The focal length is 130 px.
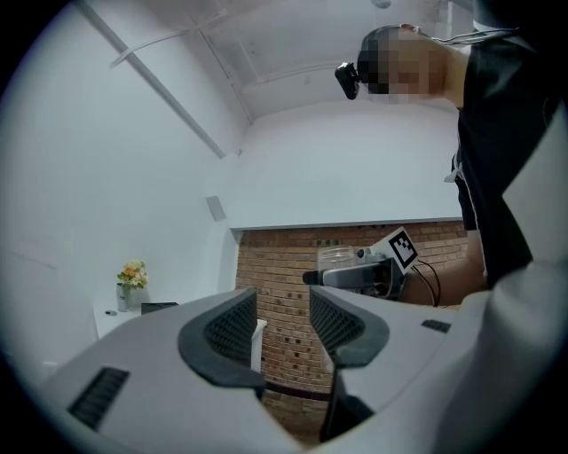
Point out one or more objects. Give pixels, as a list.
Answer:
- cup (336, 258)

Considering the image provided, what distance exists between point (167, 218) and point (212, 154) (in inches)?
29.82

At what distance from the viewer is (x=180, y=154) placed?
808 mm

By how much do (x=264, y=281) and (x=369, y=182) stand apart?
45.17 inches

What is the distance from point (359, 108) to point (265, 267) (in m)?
2.099

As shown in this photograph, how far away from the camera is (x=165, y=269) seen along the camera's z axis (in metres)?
0.685

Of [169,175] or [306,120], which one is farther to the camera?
[306,120]

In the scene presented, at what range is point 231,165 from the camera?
3.881 ft

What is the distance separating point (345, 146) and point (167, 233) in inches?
62.70

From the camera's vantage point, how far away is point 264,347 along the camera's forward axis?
0.841 metres

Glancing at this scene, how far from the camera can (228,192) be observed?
3.778 ft

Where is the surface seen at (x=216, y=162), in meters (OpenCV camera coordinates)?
(-0.666, -0.614, 1.177)

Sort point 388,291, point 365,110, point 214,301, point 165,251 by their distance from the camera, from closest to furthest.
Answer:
point 214,301
point 388,291
point 165,251
point 365,110

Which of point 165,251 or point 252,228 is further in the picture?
point 252,228

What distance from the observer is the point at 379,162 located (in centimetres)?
93.0

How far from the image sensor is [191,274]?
0.874 meters

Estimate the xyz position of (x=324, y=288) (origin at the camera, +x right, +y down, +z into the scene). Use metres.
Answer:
(0.035, 0.055, 0.107)

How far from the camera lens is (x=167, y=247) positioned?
719mm
